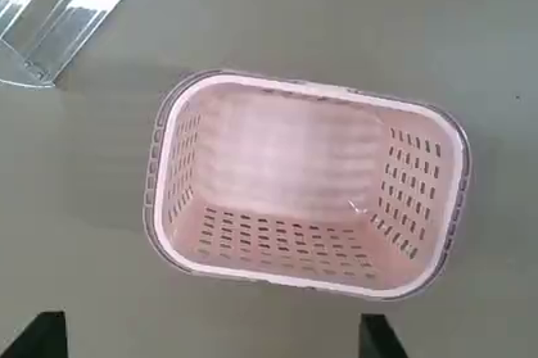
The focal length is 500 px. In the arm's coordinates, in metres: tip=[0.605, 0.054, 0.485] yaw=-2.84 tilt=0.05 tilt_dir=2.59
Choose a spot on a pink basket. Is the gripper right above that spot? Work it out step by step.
Pink basket: pixel (412, 191)
Going straight down, the gripper lands at: (229, 137)
Error right in the image ≈ 0.202 m
Error up in the image ≈ -0.051 m
Image right, in the arm's axes = (cos(yaw), sin(yaw)) = (cos(-2.84), sin(-2.84)) = (-0.955, -0.297)
Image up, in the arm's axes = (-sin(yaw), cos(yaw)) = (0.297, -0.955)
Move = error right × image right + error up × image up = 0.202 × (-0.955, -0.297) + (-0.051) × (0.297, -0.955) = (-0.208, -0.011) m
Target = tip + move = (0.605, 0.054) + (-0.208, -0.011) = (0.397, 0.043) m
Distance to move = √((-0.208)² + (-0.011)²) = 0.208 m
Lined up (within 0.02 m)? 0.208 ≥ 0.02, so no
